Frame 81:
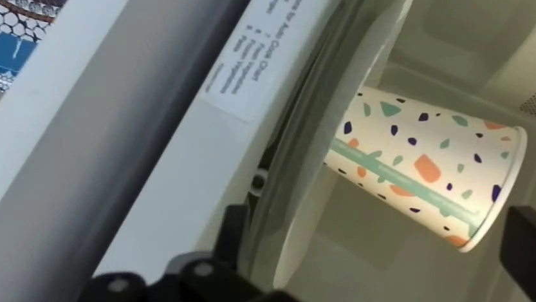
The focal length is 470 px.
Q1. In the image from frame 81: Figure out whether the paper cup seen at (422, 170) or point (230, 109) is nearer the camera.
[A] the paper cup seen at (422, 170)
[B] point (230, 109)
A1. [B]

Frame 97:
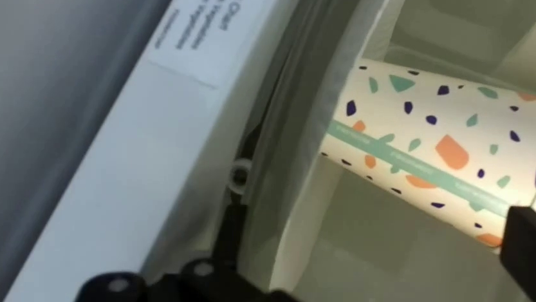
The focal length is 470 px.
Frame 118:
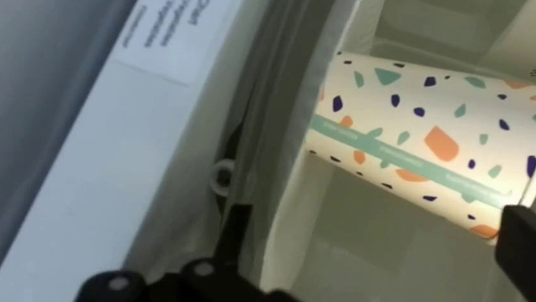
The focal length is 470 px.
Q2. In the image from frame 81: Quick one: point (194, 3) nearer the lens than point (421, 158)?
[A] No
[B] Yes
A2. [B]

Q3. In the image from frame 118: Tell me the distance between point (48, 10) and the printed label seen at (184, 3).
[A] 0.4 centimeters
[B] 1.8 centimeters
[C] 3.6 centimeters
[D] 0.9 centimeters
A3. [C]

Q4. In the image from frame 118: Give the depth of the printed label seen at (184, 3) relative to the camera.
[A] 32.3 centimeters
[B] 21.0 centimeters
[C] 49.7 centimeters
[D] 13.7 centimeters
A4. [D]

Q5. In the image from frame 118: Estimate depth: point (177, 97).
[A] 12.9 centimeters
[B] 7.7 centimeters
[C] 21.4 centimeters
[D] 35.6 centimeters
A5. [A]

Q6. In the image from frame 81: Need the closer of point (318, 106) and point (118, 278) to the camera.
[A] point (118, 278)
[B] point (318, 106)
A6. [A]

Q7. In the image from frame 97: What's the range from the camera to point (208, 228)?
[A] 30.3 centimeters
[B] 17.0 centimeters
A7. [B]

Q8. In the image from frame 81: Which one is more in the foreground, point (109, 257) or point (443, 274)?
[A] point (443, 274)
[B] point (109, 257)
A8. [B]

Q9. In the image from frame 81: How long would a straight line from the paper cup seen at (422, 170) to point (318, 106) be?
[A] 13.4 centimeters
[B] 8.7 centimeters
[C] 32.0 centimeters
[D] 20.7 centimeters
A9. [B]

